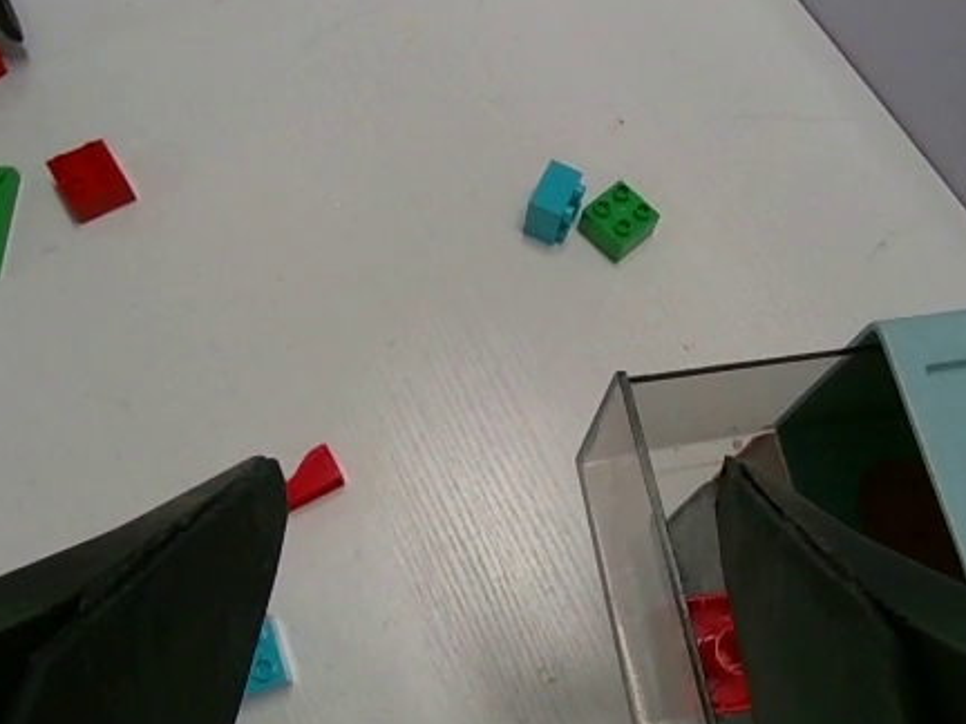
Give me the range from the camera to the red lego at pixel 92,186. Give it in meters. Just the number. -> 0.458
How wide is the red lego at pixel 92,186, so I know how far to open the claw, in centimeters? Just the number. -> 3.2
